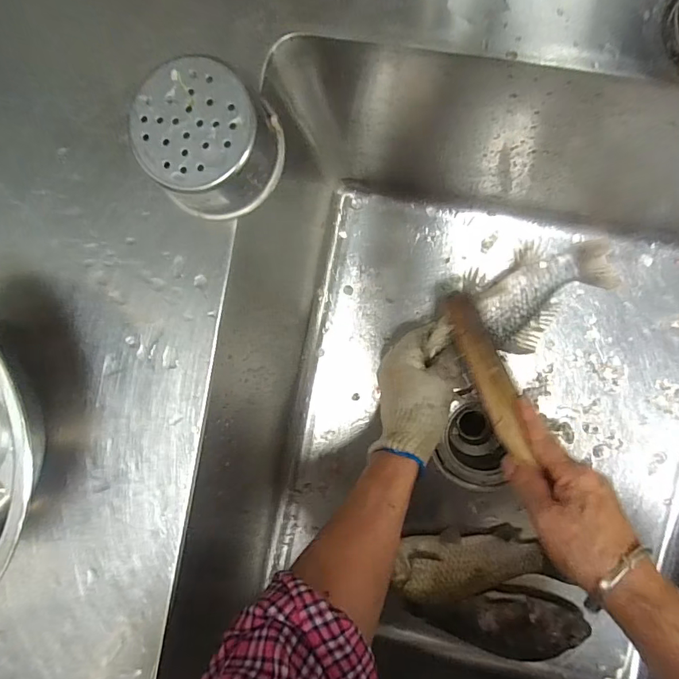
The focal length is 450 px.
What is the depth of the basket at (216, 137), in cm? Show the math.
Opposite edges: (147, 78), (267, 197)
True span ~ 8.7 cm
Span in pixels = sqrt((267 - 147)**2 + (197 - 78)**2) = 169 px
Depth = focal length * true span / span in pixels = 450 * 8.7 / 169 = 23.2 cm
